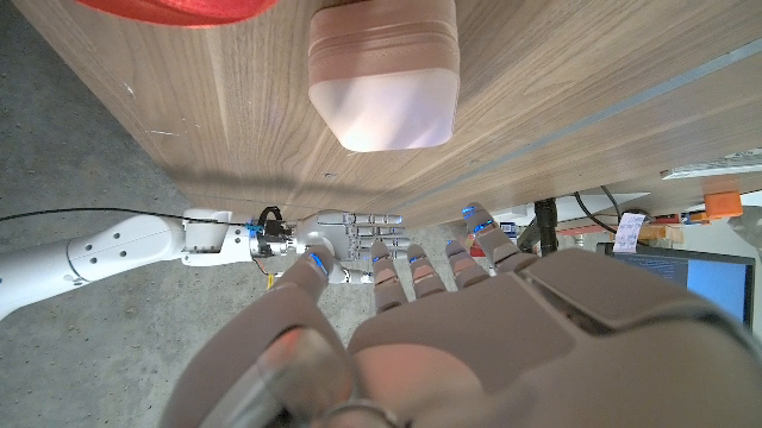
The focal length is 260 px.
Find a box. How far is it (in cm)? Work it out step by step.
Location: (381, 74)
Edges: (308, 76), (458, 76)
Span in pixels = 458 - 308 = 150 px
Real span ≈ 9.1 cm
Distance = focal length · real span / span in pixels = 260 · 9.1 / 150 = 15.8 cm
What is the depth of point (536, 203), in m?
0.64
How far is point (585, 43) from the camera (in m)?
0.19
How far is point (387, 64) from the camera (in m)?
0.15
